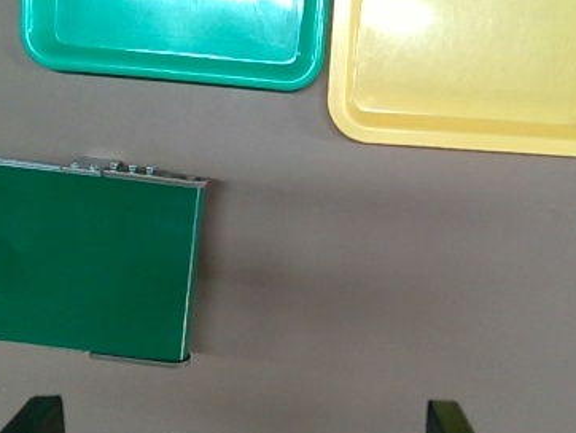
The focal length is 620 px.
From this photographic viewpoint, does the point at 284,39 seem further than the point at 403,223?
No

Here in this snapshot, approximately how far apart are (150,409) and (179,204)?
0.233 metres

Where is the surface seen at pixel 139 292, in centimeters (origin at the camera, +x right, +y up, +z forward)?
(-12.2, -6.2, 50.9)

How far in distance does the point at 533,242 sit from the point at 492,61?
0.170m

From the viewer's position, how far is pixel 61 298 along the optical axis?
50.8 centimetres

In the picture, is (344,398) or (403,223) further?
(344,398)

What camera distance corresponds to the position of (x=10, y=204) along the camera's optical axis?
1.609 ft

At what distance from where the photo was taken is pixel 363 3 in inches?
20.34

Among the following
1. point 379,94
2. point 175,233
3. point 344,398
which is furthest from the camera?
point 344,398

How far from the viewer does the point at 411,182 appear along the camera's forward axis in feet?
1.811

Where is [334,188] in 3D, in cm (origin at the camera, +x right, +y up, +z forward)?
(4.2, 2.5, 55.4)

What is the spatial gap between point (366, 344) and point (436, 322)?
0.226 feet

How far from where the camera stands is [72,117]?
21.36 inches

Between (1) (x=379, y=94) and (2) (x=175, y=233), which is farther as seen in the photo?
(1) (x=379, y=94)

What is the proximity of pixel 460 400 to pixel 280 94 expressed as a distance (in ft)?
1.112

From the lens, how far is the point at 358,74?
531 millimetres

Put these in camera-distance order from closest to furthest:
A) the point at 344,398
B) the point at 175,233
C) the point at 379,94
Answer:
the point at 175,233
the point at 379,94
the point at 344,398

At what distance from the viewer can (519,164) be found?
0.547 meters

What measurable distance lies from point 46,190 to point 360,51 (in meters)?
0.284

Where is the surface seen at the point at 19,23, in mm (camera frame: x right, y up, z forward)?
(-232, 167, 525)

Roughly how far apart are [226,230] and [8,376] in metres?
0.260

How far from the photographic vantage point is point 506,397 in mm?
599

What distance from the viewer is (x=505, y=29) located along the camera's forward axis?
52.2 centimetres
